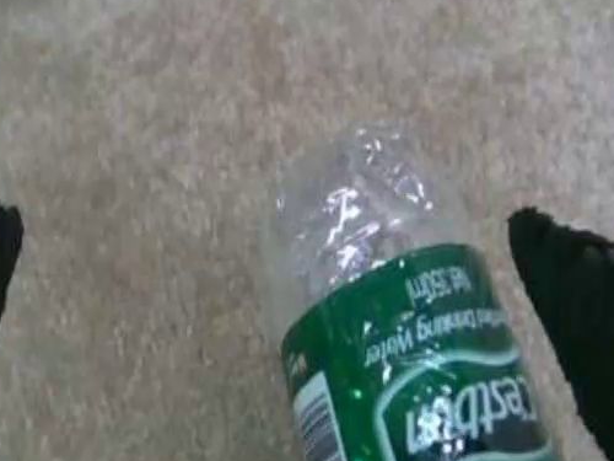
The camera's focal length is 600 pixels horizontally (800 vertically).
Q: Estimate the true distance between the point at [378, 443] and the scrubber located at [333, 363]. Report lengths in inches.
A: not in the image
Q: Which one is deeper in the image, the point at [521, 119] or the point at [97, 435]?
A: point at [521, 119]
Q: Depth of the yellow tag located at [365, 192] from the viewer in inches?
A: not in view
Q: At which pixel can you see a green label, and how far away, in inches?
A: [426, 427], 5.3 inches
